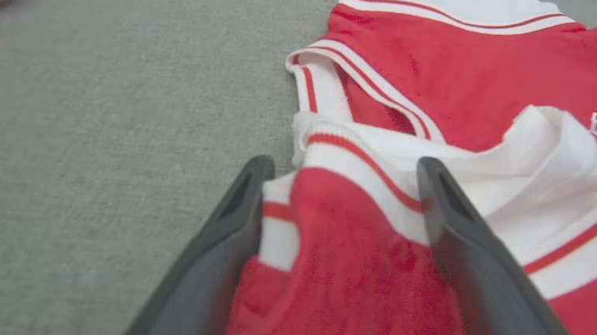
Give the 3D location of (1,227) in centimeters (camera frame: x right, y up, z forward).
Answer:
(-9.8, -2.0, 14.0)

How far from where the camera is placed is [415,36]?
0.216 metres

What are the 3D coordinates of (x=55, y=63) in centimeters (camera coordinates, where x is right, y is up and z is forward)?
(-11.7, 5.1, 19.9)

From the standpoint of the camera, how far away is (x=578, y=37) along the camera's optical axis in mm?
223

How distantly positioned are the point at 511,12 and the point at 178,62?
22.4 centimetres

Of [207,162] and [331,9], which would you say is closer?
[207,162]

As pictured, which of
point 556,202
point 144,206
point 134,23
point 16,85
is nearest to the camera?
point 556,202

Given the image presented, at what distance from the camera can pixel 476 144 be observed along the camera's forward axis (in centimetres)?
16.1

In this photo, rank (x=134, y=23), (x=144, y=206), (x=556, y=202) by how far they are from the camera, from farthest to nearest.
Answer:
(x=134, y=23)
(x=144, y=206)
(x=556, y=202)

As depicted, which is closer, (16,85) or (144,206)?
(144,206)

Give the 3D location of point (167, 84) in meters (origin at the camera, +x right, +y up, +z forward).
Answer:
(-0.061, 0.039, 0.189)

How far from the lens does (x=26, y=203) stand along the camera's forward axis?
146 mm

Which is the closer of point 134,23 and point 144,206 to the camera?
point 144,206

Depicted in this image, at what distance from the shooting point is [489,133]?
0.545 ft

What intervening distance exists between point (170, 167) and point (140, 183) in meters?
0.012

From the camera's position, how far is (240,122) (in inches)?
6.80

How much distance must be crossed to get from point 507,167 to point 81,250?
5.56 inches

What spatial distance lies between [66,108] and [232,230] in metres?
0.134

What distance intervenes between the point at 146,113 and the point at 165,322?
0.127m

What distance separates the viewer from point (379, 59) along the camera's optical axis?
0.199m

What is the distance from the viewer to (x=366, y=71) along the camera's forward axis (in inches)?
7.42

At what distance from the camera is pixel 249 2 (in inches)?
9.98

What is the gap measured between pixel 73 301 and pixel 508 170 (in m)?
0.141
